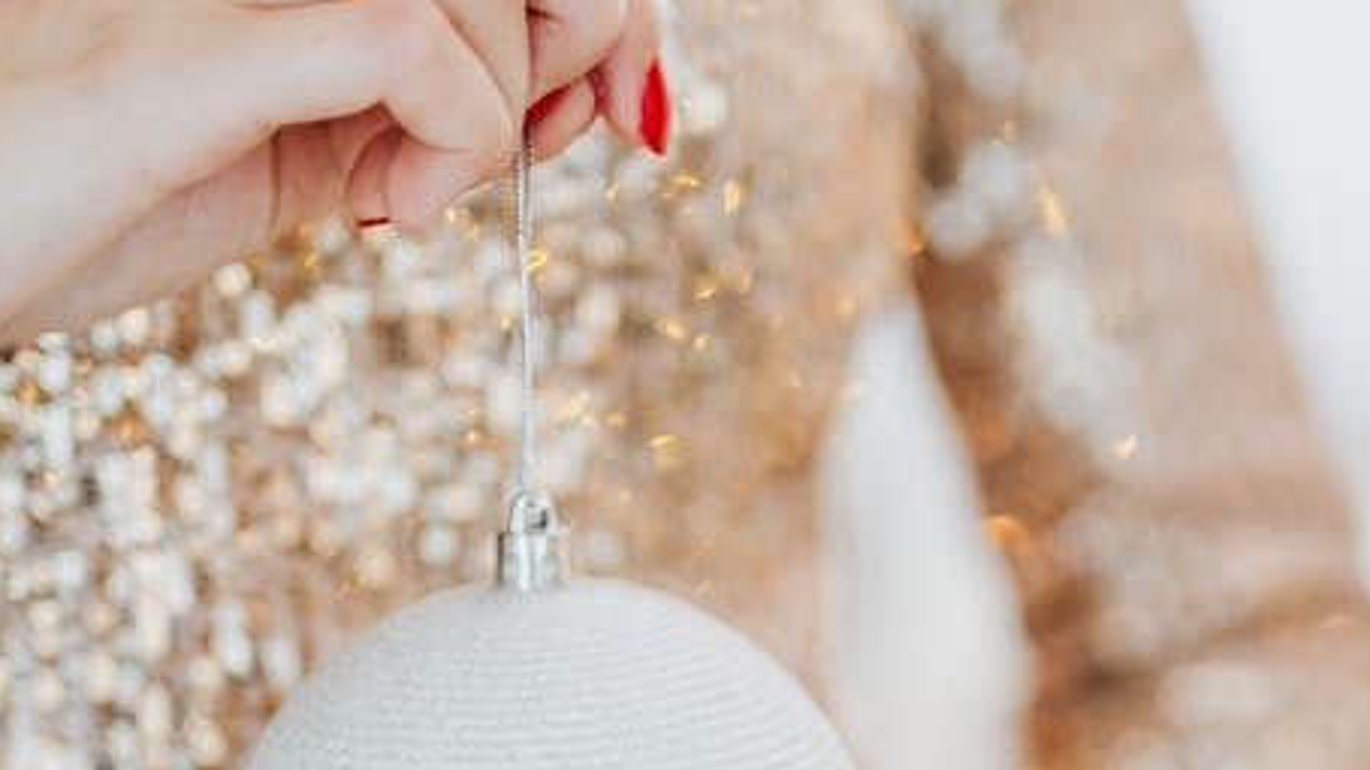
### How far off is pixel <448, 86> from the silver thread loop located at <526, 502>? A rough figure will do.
8 centimetres

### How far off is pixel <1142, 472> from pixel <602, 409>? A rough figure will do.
16 centimetres

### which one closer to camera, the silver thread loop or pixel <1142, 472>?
the silver thread loop

